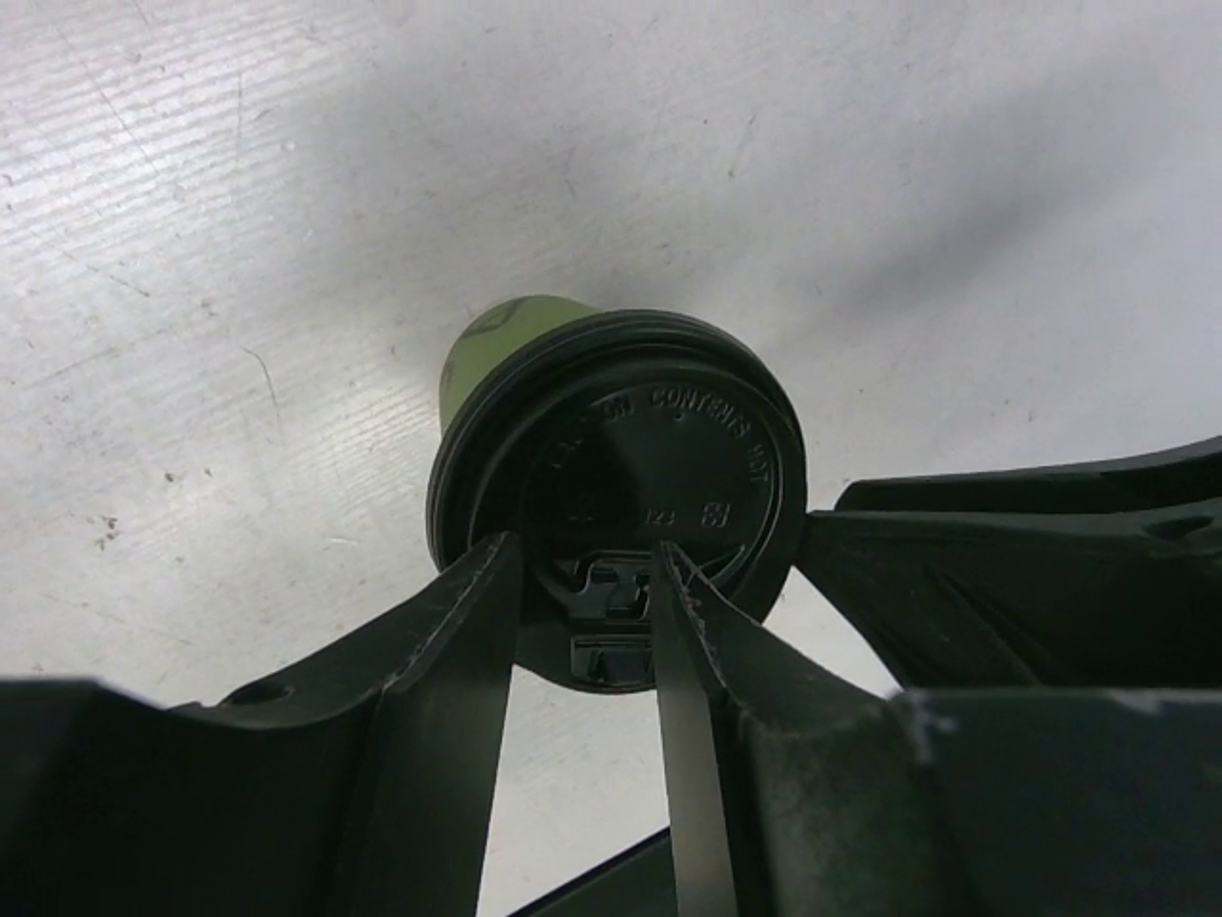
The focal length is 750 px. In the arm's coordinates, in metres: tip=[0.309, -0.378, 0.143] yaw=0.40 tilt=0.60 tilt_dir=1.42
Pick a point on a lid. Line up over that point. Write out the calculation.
Lid: at (621, 469)
Going straight down, the gripper lands at: (568, 532)
Gap right in the image ≈ 0.012 m
Gap up in the image ≈ 0.012 m
Image right, in the arm's axes = (cos(yaw), sin(yaw)) = (cos(0.40), sin(0.40)) = (0.921, 0.389)
Image up, in the arm's axes = (-sin(yaw), cos(yaw)) = (-0.389, 0.921)
Move = gap right · image right + gap up · image up = 0.012 · (0.921, 0.389) + 0.012 · (-0.389, 0.921) = (0.006, 0.016) m
Target = tip + move = (0.309, -0.378) + (0.006, 0.016) = (0.315, -0.362) m
Length of the move = √(0.006² + 0.016²) = 0.017 m
Lined up to begin with (within 0.02 m)? 0.017 < 0.02, so yes
